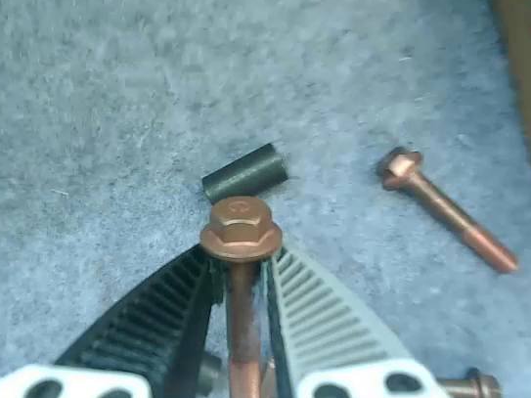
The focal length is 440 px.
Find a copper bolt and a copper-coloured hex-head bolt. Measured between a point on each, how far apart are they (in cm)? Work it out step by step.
Copper bolt: pixel (400, 166), depth ~ 17.8 cm
Copper-coloured hex-head bolt: pixel (478, 391), depth ~ 19.2 cm
Gap across the image ~ 10.5 cm
Depth gap = 19.2 - 17.8 = 1.4 cm
Total distance = sqrt(gap across the image**2 + depth gap**2) = sqrt(10.5**2 + 1.4**2) = 10.6 cm
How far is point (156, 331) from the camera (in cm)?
9.0
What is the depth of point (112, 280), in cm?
20.2
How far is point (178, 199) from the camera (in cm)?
19.8
